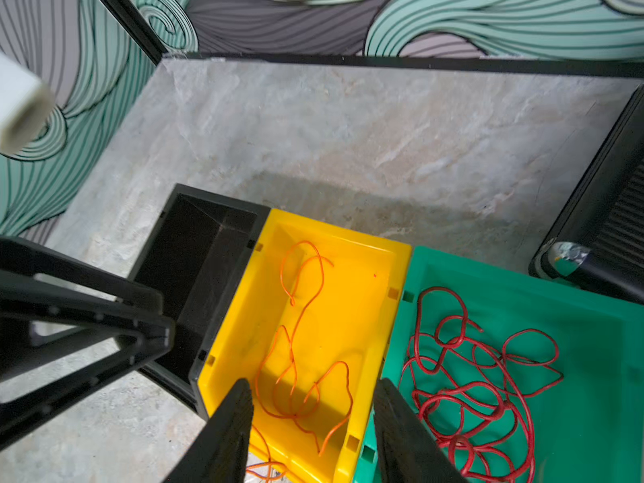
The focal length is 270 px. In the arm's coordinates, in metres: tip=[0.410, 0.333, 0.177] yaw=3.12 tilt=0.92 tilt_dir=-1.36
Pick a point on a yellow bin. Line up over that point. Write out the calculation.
Yellow bin: at (343, 331)
Going straight down, the gripper lands at: (362, 376)
Error right in the picture ≈ -0.015 m
Error up in the picture ≈ 0.037 m
Picture right, in the arm's axes = (cos(yaw), sin(yaw)) = (cos(3.12), sin(3.12)) = (-1.000, 0.022)
Picture up, in the arm's axes = (-sin(yaw), cos(yaw)) = (-0.022, -1.000)
Move = error right × picture right + error up × picture up = -0.015 × (-1.000, 0.022) + 0.037 × (-0.022, -1.000) = (0.014, -0.037) m
Target = tip + move = (0.410, 0.333) + (0.014, -0.037) = (0.424, 0.296) m
Length of the move = √(0.014² + (-0.037)²) = 0.040 m
Lined up to begin with (within 0.02 m)? 0.040 ≥ 0.02, so no
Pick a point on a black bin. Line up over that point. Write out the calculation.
Black bin: at (196, 254)
Going straight down, the gripper lands at: (362, 376)
Error right in the picture ≈ -0.182 m
Error up in the picture ≈ 0.123 m
Picture right, in the arm's axes = (cos(yaw), sin(yaw)) = (cos(3.12), sin(3.12)) = (-1.000, 0.022)
Picture up, in the arm's axes = (-sin(yaw), cos(yaw)) = (-0.022, -1.000)
Move = error right × picture right + error up × picture up = -0.182 × (-1.000, 0.022) + 0.123 × (-0.022, -1.000) = (0.179, -0.127) m
Target = tip + move = (0.410, 0.333) + (0.179, -0.127) = (0.589, 0.206) m
Length of the move = √(0.179² + (-0.127)²) = 0.219 m
Lined up to begin with (within 0.02 m)? 0.219 ≥ 0.02, so no
